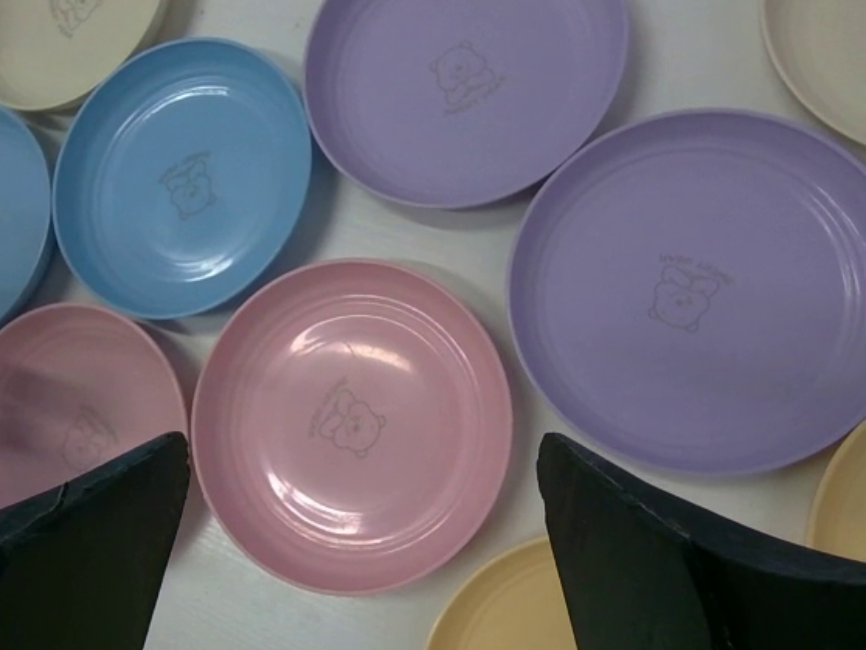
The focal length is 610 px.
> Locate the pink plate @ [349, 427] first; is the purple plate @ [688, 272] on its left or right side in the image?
right
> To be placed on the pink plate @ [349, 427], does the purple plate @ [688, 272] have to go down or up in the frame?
down
